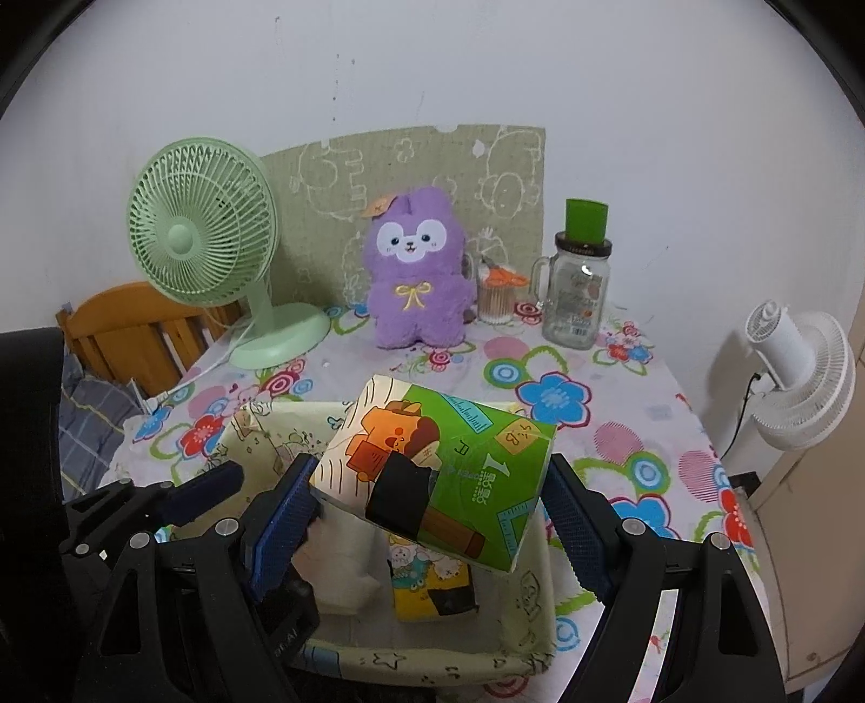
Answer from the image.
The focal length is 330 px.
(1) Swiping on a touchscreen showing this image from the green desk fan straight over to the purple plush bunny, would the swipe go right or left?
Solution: right
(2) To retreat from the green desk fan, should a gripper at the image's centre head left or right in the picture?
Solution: right
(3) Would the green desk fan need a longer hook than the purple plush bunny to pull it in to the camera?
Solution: no
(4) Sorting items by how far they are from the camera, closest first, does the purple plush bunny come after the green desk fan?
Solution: yes
